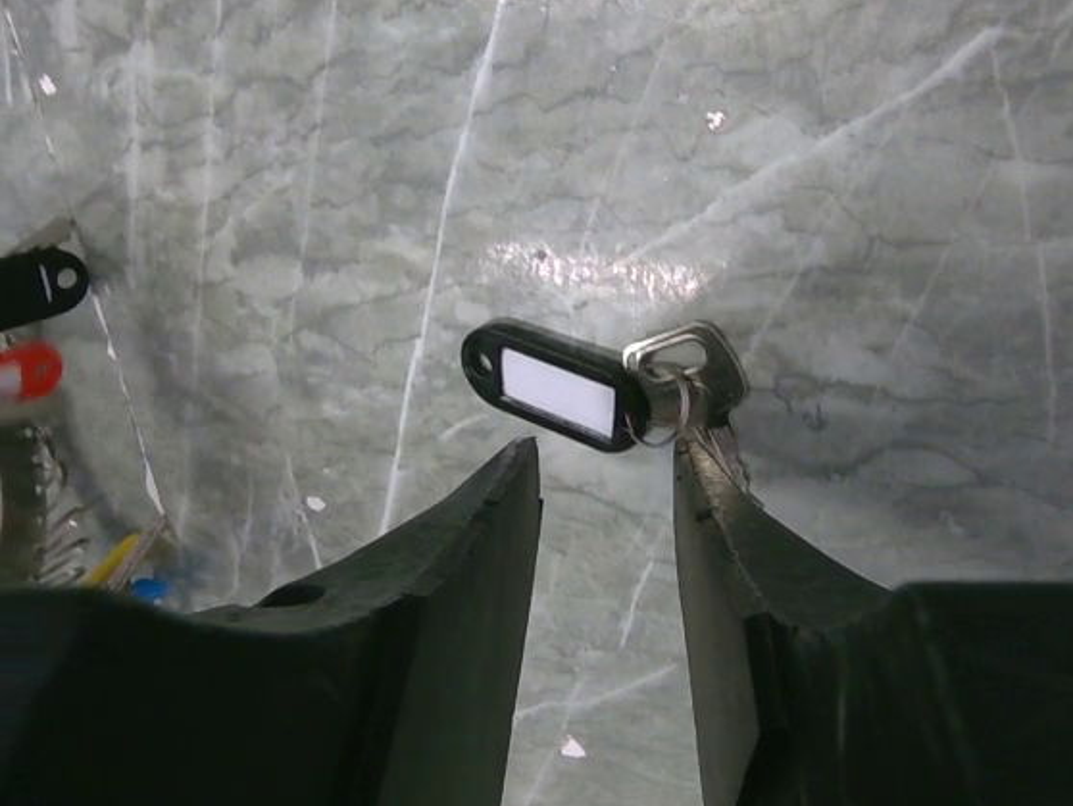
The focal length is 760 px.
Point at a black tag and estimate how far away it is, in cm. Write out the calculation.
Position in the image: (45, 283)
Edges: (30, 250), (49, 319)
Size in pixels = √((49 − 30)² + (319 − 250)²) = 72 px
Actual size ≈ 2.1 cm
Distance from the camera = focal length × actual size ÷ size in pixels = 760 × 2.1 ÷ 72 = 22.2 cm
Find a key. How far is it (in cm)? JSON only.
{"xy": [562, 383], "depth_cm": 16.9}
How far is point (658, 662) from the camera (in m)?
0.19
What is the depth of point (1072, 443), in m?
0.13
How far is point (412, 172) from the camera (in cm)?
17.0
